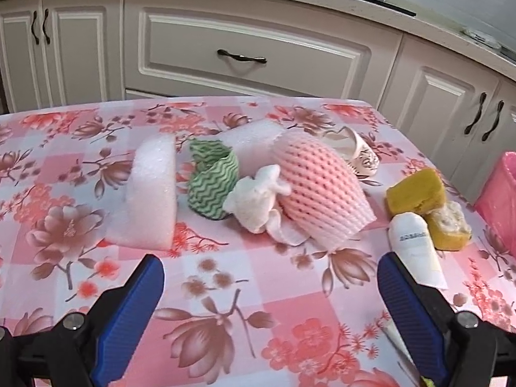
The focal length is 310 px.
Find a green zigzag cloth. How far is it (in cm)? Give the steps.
Pixel: (213, 176)
Edge pixels: (190, 178), (237, 180)
Span in pixels = √((237 − 190)² + (180 − 178)²) = 47 px
Actual span ≈ 4.4 cm
Distance = focal length × actual span ÷ span in pixels = 310 × 4.4 ÷ 47 = 29.0 cm
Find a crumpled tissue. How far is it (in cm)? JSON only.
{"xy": [258, 198], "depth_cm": 25.5}
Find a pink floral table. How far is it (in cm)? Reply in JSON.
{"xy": [23, 263], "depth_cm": 20.4}
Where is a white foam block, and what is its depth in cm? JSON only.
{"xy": [150, 193], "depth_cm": 21.7}
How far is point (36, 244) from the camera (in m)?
0.223
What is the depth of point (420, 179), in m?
0.325
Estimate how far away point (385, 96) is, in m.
0.721
